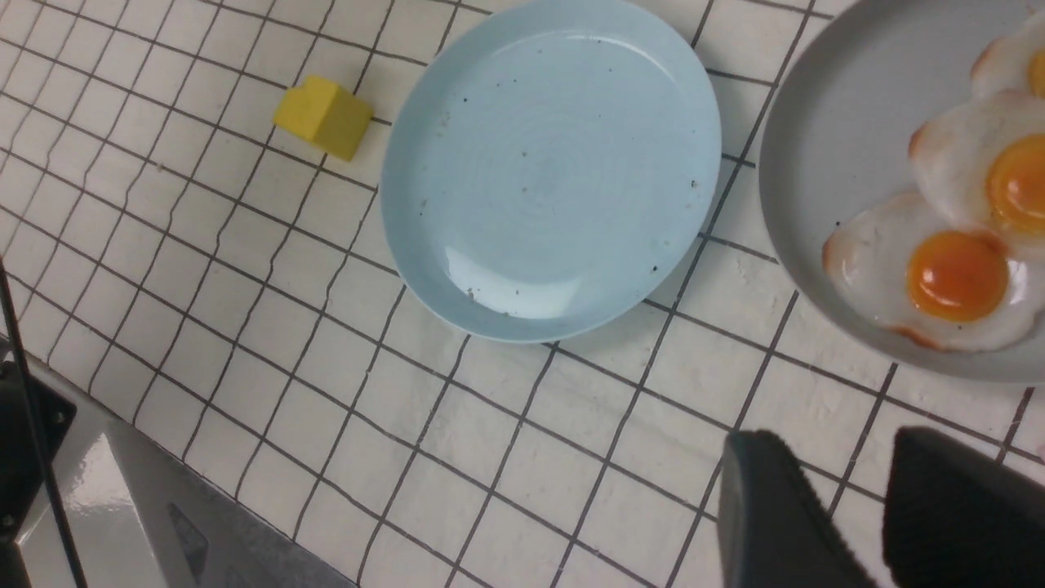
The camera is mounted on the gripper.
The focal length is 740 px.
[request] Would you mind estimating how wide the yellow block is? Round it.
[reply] About 5cm, judging by the image.
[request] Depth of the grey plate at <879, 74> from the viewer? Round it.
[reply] About 34cm from the camera.
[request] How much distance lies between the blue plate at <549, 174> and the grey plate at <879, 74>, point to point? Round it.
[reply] Best guess: 16cm.
